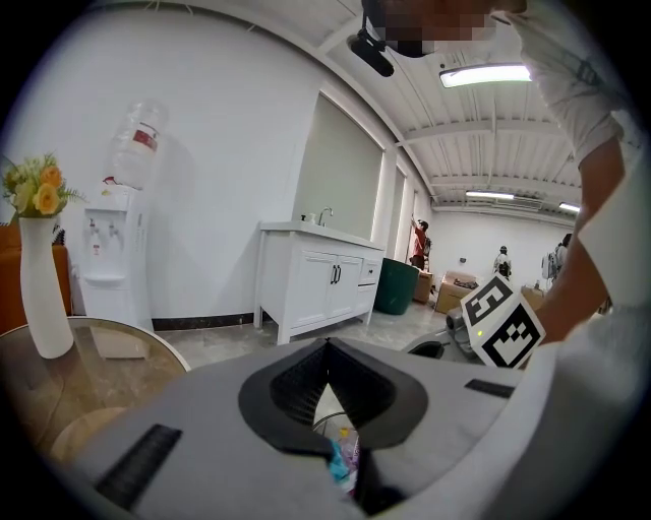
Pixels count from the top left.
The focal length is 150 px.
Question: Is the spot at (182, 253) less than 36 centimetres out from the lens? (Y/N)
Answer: N

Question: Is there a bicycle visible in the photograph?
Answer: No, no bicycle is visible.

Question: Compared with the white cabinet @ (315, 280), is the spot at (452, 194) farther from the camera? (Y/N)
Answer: Y

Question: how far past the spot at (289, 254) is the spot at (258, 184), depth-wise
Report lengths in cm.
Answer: About 24 centimetres

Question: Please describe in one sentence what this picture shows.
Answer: A fisheye view from a gripper shows a bright room with a white water dispenser, a white vanity with a tap, a vase of flowers on a round table, and a person partly visible at the right beside a black-and-white marker.

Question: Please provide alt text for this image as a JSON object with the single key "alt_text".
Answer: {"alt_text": "Wide-angle gripper view of a white-walled room with a vase of flowers, a water dispenser, a white vanity and a partly visible person"}

